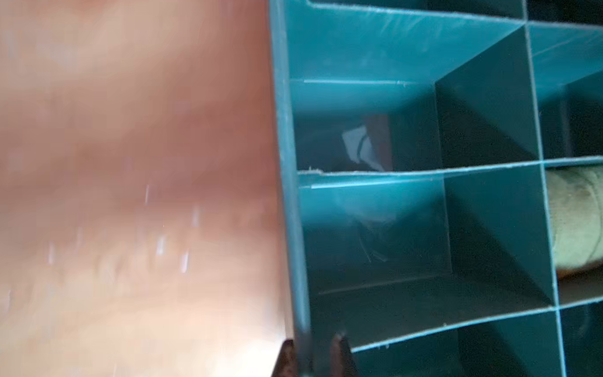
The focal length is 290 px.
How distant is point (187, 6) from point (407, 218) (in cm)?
19.8

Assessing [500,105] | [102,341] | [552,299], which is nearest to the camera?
[552,299]

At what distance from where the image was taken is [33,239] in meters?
0.185

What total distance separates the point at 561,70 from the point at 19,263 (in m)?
0.363

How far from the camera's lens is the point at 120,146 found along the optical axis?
191mm

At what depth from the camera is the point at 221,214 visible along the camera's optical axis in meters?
0.193

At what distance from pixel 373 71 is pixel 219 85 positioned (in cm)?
10.1

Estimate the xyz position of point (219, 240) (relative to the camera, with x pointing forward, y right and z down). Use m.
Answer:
(0.193, -0.053, 0.031)

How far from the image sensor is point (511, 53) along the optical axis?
146 mm

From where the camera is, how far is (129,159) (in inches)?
7.52

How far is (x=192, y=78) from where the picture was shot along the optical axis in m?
0.196

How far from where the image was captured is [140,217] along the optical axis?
0.190 meters

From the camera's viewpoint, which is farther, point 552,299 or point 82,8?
point 82,8

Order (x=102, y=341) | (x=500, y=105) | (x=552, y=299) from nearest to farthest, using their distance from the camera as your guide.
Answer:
(x=552, y=299) < (x=500, y=105) < (x=102, y=341)

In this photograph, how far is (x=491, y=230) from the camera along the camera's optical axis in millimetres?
166

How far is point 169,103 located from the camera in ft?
0.638

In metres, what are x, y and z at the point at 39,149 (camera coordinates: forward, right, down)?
(0.187, -0.162, -0.022)

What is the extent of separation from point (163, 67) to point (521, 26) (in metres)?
0.206

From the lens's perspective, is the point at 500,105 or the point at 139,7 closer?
the point at 500,105

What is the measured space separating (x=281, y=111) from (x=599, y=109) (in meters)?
0.240

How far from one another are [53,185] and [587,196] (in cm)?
30.9

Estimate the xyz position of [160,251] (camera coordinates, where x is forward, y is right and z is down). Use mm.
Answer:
(190, -89, 37)

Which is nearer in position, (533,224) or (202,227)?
(533,224)
